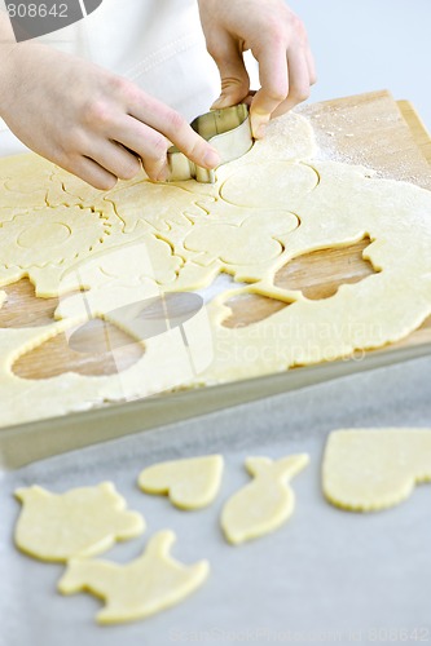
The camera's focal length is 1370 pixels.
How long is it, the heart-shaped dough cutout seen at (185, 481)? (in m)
0.041

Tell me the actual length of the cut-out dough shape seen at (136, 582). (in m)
0.070

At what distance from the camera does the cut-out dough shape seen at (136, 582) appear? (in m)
0.642

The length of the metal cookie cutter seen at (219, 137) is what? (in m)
0.070

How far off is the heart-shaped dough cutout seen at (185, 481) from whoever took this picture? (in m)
0.683

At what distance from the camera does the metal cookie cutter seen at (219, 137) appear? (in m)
0.913

